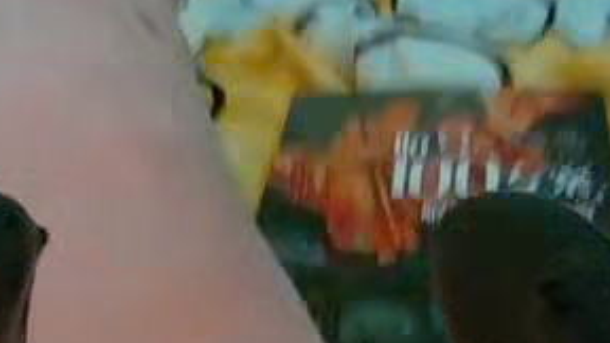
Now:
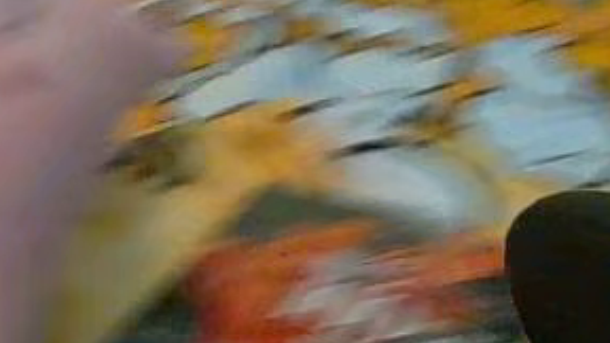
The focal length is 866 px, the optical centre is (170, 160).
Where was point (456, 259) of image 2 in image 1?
[506, 113]
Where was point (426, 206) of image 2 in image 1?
[456, 76]
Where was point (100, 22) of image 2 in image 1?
out of view
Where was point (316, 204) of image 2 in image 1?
[359, 96]
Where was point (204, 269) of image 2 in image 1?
[291, 181]
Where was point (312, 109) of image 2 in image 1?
[302, 20]
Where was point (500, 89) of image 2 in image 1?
out of view
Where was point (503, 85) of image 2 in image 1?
out of view
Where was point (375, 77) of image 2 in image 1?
out of view
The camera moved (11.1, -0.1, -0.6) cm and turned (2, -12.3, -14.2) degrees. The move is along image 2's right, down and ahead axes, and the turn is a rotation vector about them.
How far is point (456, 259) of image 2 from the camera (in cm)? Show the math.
In image 1: (506, 113)
Lens distortion: small
With the camera's turn undone = (506, 113) rotated by (-2, 12.3, 14.2) degrees = (739, 258)
Shift in x = 739 - 456 = 283 px
Pixels from centre = 739 - 170 = 569 px
Depth = (focal length · move right - pixels from centre · move ahead) / shift = (866 · 11.1 - 569 · (-0.6)) / 283 = (9612.6 - (-341.4)) / 283 = 9954 / 283 = 35.2 cm
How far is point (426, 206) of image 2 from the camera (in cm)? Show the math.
In image 1: (456, 76)
Lens distortion: small
With the camera's turn undone = (456, 76) rotated by (-2, 12.3, 14.2) degrees = (689, 204)
Shift in x = 689 - 426 = 263 px
Pixels from centre = 689 - 170 = 519 px
Depth = (focal length · move right - pixels from centre · move ahead) / shift = (866 · 11.1 - 519 · (-0.6)) / 263 = (9612.6 - (-311.4)) / 263 = 9924 / 263 = 37.7 cm
